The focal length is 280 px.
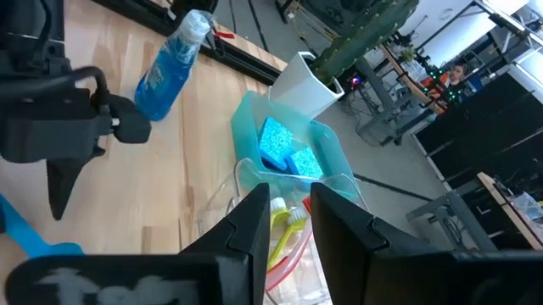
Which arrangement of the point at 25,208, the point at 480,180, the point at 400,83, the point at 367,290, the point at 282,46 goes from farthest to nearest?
1. the point at 282,46
2. the point at 400,83
3. the point at 480,180
4. the point at 25,208
5. the point at 367,290

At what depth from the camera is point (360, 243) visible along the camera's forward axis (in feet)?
0.223

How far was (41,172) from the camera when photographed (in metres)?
0.279

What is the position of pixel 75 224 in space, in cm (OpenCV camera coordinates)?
(-19.3, 7.4, 27.0)

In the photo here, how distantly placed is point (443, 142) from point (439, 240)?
82.04 inches

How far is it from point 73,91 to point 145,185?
0.174 meters

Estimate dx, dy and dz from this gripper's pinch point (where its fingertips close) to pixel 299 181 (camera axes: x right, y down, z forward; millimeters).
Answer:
(35, 31, 329)

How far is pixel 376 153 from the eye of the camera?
11.298ft

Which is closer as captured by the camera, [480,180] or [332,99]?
[332,99]

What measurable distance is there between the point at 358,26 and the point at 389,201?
8.824ft

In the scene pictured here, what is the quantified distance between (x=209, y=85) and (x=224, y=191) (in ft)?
0.805

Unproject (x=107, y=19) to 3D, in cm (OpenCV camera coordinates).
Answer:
(-28.6, -23.1, 48.0)

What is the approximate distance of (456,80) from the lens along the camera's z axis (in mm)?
3856

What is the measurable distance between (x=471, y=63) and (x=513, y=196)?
9.181ft

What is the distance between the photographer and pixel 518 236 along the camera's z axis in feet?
7.426

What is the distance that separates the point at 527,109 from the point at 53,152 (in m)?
5.192

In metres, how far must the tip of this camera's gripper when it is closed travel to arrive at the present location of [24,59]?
0.210

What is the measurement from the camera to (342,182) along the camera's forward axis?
0.573m

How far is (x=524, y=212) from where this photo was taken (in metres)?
2.243

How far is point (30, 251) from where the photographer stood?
23.6 centimetres

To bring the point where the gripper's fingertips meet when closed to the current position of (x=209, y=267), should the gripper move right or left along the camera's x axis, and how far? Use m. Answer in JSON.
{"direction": "left", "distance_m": 0.018}

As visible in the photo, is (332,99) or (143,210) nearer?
(143,210)

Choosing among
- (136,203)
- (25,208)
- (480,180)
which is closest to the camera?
(25,208)

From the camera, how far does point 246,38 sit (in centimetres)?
322.0

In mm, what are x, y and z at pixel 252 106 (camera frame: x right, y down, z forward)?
(-33, -84, 525)

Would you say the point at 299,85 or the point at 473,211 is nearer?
the point at 299,85

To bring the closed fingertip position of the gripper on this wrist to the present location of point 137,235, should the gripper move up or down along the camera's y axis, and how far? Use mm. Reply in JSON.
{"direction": "down", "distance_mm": 75}
